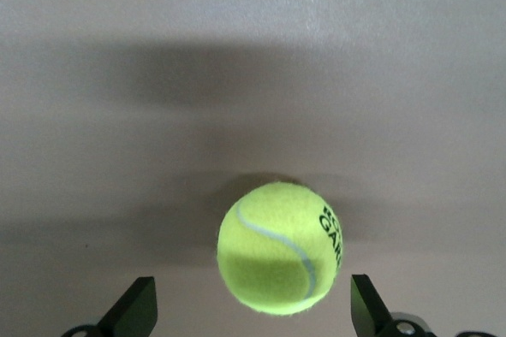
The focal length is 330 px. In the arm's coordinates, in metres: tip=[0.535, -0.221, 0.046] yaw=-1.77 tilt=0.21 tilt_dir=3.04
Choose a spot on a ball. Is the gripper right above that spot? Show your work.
Ball: pixel (280, 248)
Where the gripper would land: (254, 283)
Offset right in the picture ≈ 0.013 m
Offset up in the picture ≈ 0.026 m
Picture right, in the arm's axes = (cos(yaw), sin(yaw)) = (cos(-1.77), sin(-1.77)) = (-0.198, -0.980)
Picture up, in the arm's axes = (-sin(yaw), cos(yaw)) = (0.980, -0.198)
Move = offset right · picture right + offset up · picture up = 0.013 · (-0.198, -0.980) + 0.026 · (0.980, -0.198) = (0.023, -0.018) m
Target = tip + move = (0.535, -0.221) + (0.023, -0.018) = (0.558, -0.239) m
Distance to move = √(0.023² + (-0.018)²) = 0.029 m
Lined up (within 0.02 m)? 0.029 ≥ 0.02, so no
